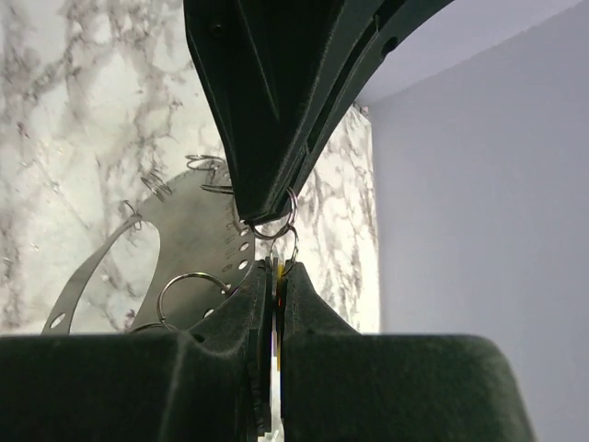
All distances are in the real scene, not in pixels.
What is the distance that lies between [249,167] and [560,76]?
72.3 cm

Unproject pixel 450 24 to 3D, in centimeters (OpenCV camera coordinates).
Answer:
(29.6, -38.4, 68.9)

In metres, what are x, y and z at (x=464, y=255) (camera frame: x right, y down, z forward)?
(0.305, 0.058, 0.657)

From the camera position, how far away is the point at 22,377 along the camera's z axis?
0.03 m

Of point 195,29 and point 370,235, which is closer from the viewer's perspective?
point 195,29

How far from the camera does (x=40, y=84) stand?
1.129ft

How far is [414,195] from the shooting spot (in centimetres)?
76.2

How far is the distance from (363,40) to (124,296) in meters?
0.34

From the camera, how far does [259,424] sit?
0.07 metres

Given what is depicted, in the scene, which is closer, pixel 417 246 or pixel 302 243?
pixel 302 243

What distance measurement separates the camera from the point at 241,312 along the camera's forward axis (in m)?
0.09

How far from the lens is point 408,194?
77.3cm

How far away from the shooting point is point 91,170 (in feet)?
1.19

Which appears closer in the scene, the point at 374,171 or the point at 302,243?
the point at 302,243

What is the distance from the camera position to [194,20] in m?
0.13

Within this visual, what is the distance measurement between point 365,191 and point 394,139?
0.16 metres

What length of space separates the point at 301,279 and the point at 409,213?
687 millimetres

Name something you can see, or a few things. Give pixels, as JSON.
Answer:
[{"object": "keyring", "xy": [293, 210]}]
